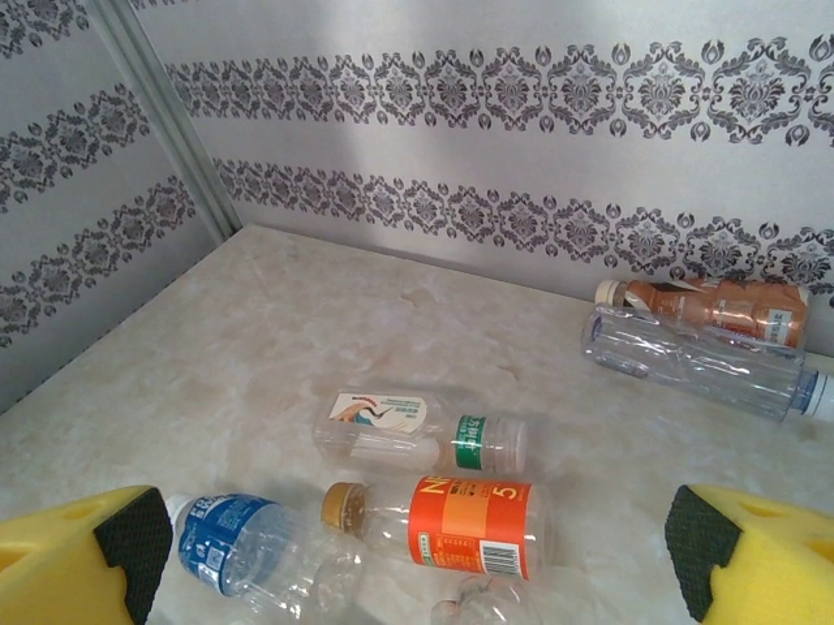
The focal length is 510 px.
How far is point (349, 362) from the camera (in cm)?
52.8
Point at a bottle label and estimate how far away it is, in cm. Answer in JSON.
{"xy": [467, 524], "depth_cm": 31.7}
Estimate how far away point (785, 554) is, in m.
0.07
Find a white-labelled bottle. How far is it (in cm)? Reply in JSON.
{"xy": [407, 430], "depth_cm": 37.9}
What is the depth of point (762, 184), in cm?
37.6
